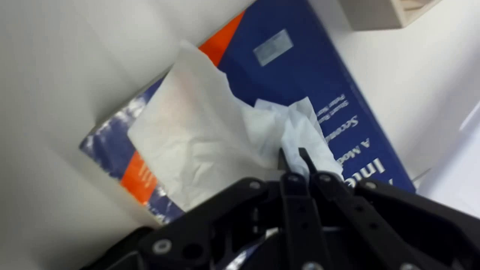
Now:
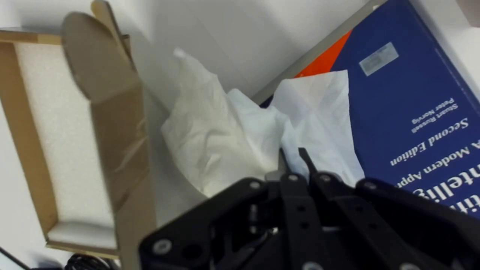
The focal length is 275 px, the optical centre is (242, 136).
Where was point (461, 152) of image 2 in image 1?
[353, 152]
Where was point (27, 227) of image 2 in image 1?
out of view
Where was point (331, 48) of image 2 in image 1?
[223, 30]
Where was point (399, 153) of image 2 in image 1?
hidden
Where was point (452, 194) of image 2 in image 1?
hidden
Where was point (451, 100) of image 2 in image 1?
[342, 97]
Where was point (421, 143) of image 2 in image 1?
hidden
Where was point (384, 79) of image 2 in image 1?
[279, 71]
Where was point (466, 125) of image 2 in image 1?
[356, 123]
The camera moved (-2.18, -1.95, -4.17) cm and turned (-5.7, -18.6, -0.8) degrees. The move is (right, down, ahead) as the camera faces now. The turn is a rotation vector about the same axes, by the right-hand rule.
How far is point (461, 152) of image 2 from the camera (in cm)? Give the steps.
In image 1: (353, 152)
Lens distortion: small
Without the rotation = (353, 152) rotated by (5.7, 18.6, 0.8) degrees = (477, 127)
Parallax in y = 127 - 152 = -25 px
Pixels from centre = 127 - 136 = -9 px
Depth = (focal length * move down - pixels from centre * move ahead) / parallax = (275 * (-1.95) - (-9) * (-4.17)) / (-25) = (-536.25 - 37.53) / (-25) = -573.78 / (-25) = 23.0 cm
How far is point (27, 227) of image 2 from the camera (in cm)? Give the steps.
In image 1: out of view, so can't triangulate
Estimated depth ~ 39.4 cm
